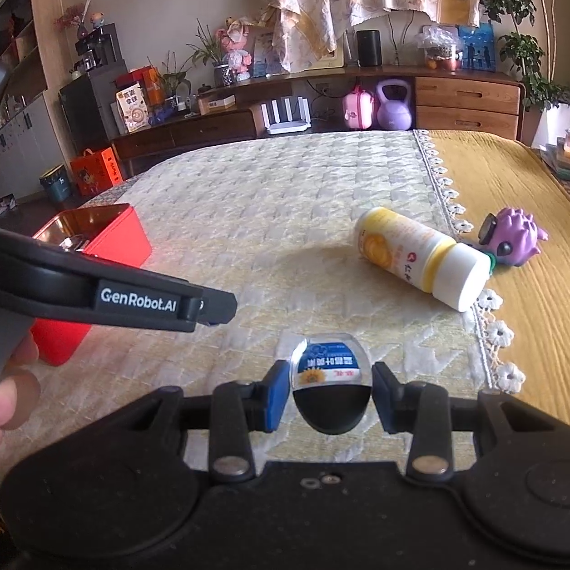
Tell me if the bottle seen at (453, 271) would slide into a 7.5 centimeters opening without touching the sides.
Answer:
yep
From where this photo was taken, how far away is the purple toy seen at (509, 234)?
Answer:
Close to 24.4 centimeters.
